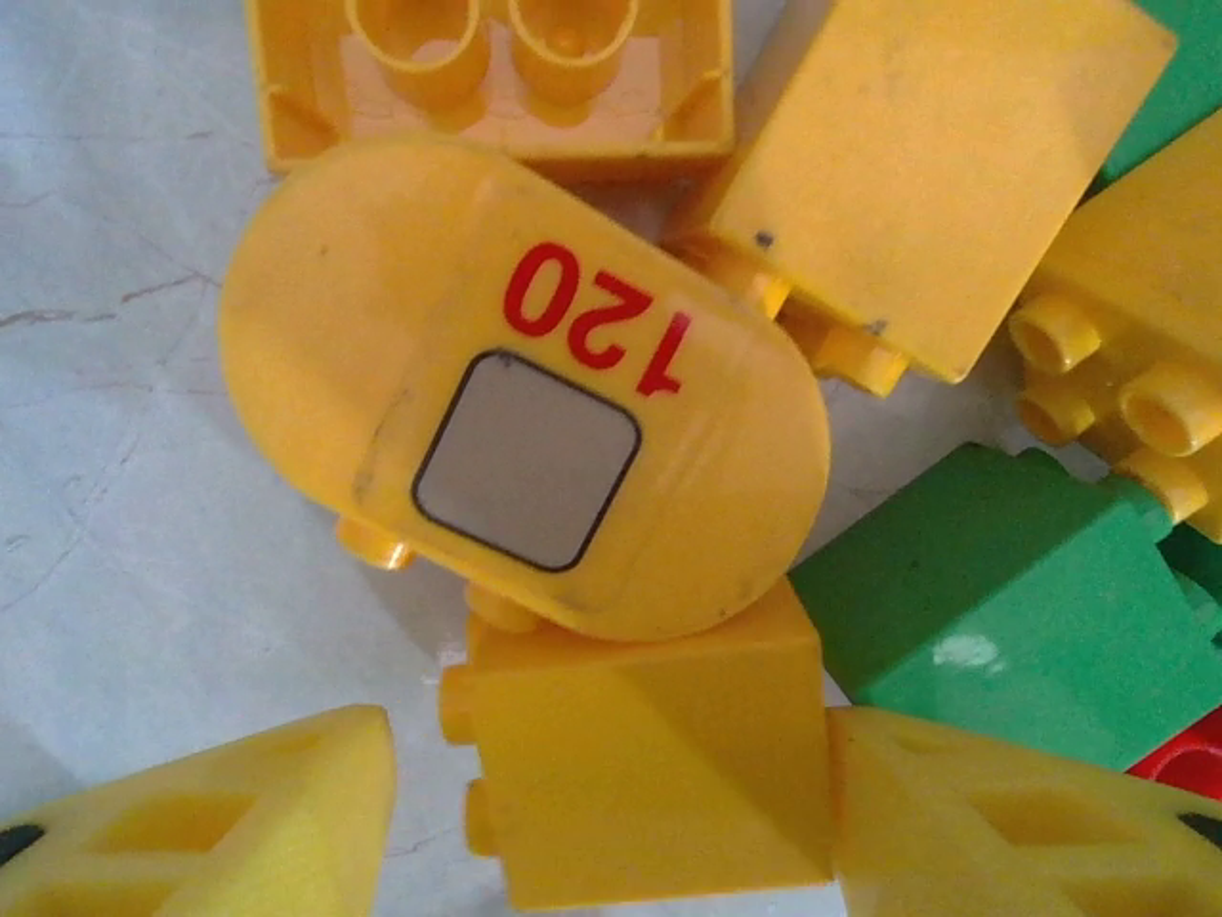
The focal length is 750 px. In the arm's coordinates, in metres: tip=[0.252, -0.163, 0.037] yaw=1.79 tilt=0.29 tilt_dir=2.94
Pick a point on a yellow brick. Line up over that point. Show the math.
Yellow brick: pixel (640, 765)
Spot straight below the gripper: (606, 744)
Gap right in the picture ≈ 0.002 m
Gap up in the picture ≈ 0.005 m, ignoring height (the point only appears below the landing spot because of the viewpoint)
Picture right, in the arm's axes = (cos(yaw), sin(yaw)) = (cos(1.79), sin(1.79)) = (-0.217, 0.976)
Picture up, in the arm's axes = (-sin(yaw), cos(yaw)) = (-0.976, -0.217)
Move = gap right × picture right + gap up × picture up = 0.002 × (-0.217, 0.976) + 0.005 × (-0.976, -0.217) = (-0.005, 0.001) m
Goal = tip + move = (0.252, -0.163) + (-0.005, 0.001) = (0.247, -0.162) m
Distance to move = √((-0.005)² + 0.001²) = 0.005 m
Lined up before the move (within 0.02 m)? 0.005 < 0.02, so yes
